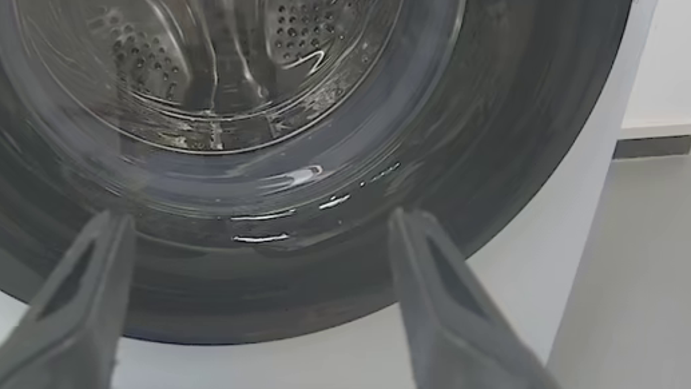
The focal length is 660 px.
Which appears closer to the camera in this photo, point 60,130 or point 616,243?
point 60,130

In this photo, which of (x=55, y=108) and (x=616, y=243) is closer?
(x=55, y=108)

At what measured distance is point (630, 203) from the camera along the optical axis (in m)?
1.202

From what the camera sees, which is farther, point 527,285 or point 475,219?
point 527,285

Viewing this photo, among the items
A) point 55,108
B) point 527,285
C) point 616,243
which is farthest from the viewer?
point 616,243

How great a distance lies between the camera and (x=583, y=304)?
3.116ft

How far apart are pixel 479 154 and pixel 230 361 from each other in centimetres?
27.3

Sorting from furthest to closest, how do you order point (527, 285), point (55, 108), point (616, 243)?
point (616, 243) > point (527, 285) > point (55, 108)

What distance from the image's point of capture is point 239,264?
18.71 inches

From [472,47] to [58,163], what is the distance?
0.957 ft

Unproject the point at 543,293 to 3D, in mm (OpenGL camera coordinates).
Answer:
(174, -89, -611)

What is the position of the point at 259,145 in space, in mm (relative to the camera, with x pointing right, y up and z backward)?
(-67, 38, -505)

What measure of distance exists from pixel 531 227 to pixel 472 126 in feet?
0.462

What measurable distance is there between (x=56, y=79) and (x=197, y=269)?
167mm

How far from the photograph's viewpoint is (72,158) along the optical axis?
17.66 inches

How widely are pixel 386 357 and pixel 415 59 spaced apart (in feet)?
0.894

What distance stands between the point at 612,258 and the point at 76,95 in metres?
0.866

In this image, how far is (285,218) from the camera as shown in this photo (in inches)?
18.95

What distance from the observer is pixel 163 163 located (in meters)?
0.493

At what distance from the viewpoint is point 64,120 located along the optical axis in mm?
446

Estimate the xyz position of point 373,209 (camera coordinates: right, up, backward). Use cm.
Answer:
(1.8, -1.1, -48.0)

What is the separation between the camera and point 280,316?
491 mm

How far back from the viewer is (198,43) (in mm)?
460
